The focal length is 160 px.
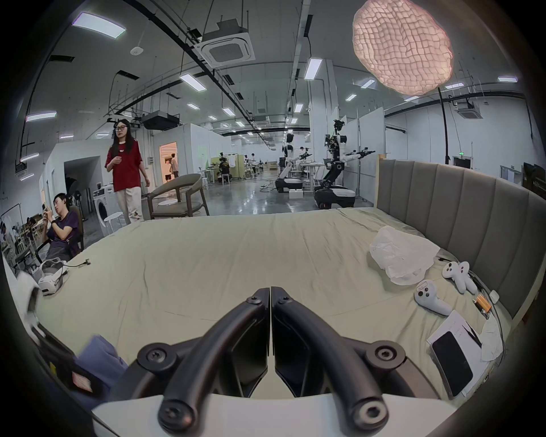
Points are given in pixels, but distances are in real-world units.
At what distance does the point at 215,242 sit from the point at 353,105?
28.751 ft

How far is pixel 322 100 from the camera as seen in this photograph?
4758 millimetres

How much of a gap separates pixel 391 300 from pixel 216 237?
711mm

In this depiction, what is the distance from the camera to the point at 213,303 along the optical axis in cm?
35.8

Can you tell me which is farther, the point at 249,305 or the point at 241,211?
the point at 241,211

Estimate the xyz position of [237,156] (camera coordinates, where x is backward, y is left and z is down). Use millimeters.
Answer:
(-6887, 1636, -2835)

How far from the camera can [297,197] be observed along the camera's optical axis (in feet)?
11.35

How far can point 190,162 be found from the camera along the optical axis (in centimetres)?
614.4

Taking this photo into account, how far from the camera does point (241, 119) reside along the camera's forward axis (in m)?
6.91

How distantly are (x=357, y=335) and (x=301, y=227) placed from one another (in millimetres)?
575

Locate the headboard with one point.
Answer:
(461, 200)

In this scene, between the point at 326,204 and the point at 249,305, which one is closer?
the point at 249,305

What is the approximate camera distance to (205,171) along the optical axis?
21.464ft

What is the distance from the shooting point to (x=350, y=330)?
262mm

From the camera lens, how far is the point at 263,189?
186.90 inches

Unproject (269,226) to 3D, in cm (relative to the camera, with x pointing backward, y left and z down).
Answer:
(-82.7, 1.8, 3.7)

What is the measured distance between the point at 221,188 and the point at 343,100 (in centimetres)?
691.6

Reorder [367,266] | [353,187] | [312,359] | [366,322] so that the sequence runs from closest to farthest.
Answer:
1. [312,359]
2. [366,322]
3. [367,266]
4. [353,187]

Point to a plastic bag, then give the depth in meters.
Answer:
(401, 254), 0.386 meters
